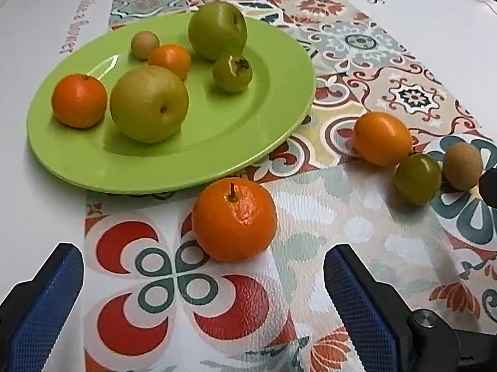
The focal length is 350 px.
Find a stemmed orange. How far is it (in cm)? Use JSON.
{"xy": [234, 219], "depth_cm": 15.1}
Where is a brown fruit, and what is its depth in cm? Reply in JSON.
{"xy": [462, 165], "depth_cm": 16.4}
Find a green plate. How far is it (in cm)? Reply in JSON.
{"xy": [242, 143], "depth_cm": 20.2}
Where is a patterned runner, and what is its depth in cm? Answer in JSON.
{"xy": [377, 41], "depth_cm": 30.2}
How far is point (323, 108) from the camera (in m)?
0.242
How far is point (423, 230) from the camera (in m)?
0.163
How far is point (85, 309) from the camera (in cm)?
16.0
